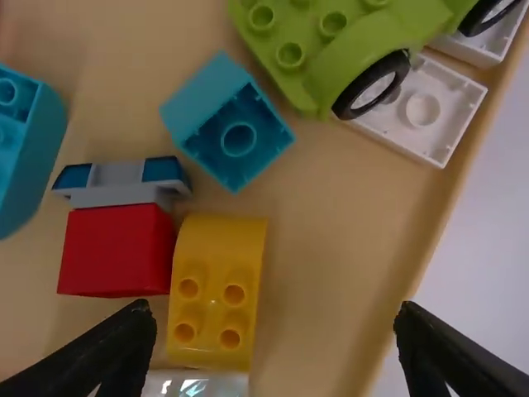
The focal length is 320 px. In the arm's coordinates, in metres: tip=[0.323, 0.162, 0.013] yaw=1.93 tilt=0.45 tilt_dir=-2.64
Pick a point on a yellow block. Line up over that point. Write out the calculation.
Yellow block: at (216, 307)
Going straight down, the gripper lands at: (279, 283)
Error right in the picture ≈ -0.022 m
Error up in the picture ≈ -0.004 m
Picture right, in the arm's axes = (cos(yaw), sin(yaw)) = (cos(1.93), sin(1.93)) = (-0.352, 0.936)
Picture up, in the arm's axes = (-sin(yaw), cos(yaw)) = (-0.936, -0.352)
Move = error right · picture right + error up · picture up = -0.022 · (-0.352, 0.936) + (-0.004) · (-0.936, -0.352) = (0.011, -0.019) m
Target = tip + move = (0.323, 0.162) + (0.011, -0.019) = (0.334, 0.143) m
Length of the move = √(0.011² + (-0.019)²) = 0.022 m
Lined up to begin with (within 0.02 m)? 0.022 ≥ 0.02, so no
